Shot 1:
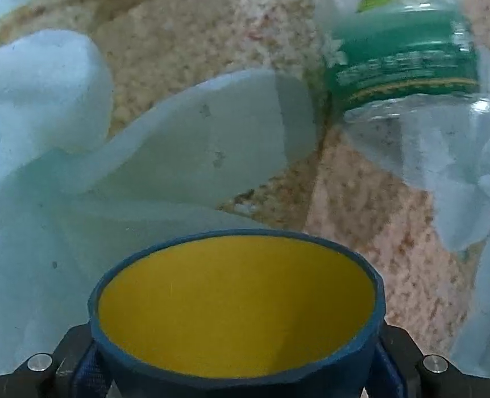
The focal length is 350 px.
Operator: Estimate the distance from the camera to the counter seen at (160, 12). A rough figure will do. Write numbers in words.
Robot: Twelve centimetres
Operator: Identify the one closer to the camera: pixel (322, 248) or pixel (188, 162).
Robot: Pixel (322, 248)
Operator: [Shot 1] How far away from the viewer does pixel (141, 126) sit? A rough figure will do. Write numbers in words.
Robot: Twelve centimetres
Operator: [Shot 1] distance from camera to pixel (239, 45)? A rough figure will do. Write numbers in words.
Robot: Thirteen centimetres
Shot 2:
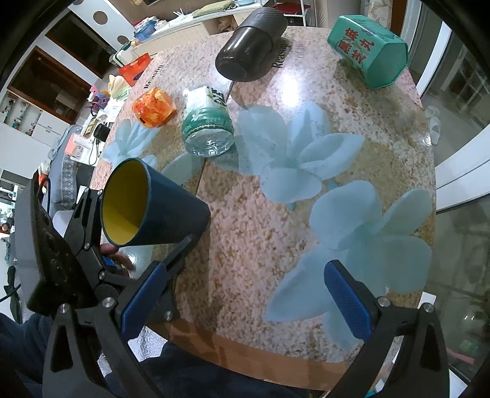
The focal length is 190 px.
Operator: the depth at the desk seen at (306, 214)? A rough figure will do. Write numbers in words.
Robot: Twenty centimetres
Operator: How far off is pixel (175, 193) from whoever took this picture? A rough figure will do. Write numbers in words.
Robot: Sixteen centimetres
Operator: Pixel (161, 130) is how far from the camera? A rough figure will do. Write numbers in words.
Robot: Twenty-nine centimetres
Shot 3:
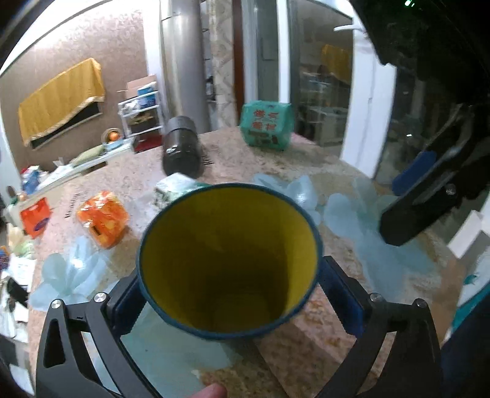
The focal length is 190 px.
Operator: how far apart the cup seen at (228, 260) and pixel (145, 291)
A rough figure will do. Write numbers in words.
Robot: Seven centimetres
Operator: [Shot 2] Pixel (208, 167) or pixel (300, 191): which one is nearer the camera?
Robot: Pixel (300, 191)
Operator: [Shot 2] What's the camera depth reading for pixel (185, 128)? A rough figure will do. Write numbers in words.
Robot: Nineteen centimetres
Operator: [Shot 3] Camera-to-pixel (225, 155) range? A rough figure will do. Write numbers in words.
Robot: Thirty-eight centimetres
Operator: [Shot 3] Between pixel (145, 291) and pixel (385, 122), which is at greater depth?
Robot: Pixel (385, 122)
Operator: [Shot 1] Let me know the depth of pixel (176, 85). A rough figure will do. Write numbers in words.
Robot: Thirteen centimetres
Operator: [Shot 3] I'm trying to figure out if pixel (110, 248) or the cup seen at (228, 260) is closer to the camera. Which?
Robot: The cup seen at (228, 260)
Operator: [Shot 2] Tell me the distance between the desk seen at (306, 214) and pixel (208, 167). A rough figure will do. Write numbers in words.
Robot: Fourteen centimetres
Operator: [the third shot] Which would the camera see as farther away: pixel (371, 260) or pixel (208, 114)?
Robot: Pixel (208, 114)
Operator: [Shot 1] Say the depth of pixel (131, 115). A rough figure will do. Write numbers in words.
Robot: Twelve centimetres
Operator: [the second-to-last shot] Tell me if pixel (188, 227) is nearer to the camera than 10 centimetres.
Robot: No
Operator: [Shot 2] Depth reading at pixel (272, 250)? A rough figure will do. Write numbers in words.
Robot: Twenty-one centimetres
